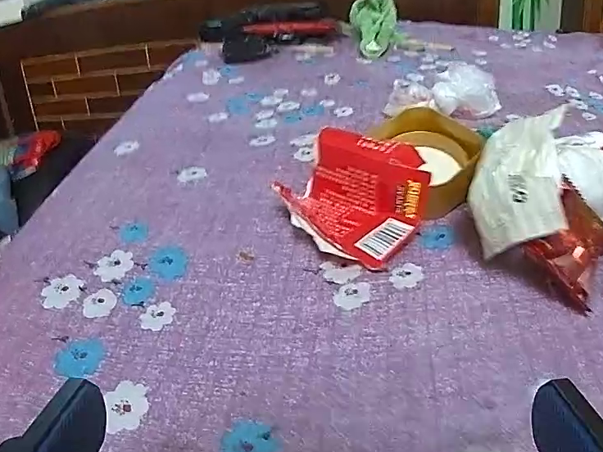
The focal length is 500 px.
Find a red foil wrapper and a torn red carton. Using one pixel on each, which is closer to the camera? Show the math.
Red foil wrapper: at (565, 249), depth ≈ 22.1 cm
Torn red carton: at (364, 200), depth ≈ 27.8 cm
Compare the depths: 22.1 < 27.8
Closer: red foil wrapper
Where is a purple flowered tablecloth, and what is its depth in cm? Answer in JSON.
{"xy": [242, 347], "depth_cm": 21.8}
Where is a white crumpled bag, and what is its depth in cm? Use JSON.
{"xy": [520, 192], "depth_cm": 22.4}
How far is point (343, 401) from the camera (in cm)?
19.1
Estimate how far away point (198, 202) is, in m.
0.326
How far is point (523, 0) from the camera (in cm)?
104.2
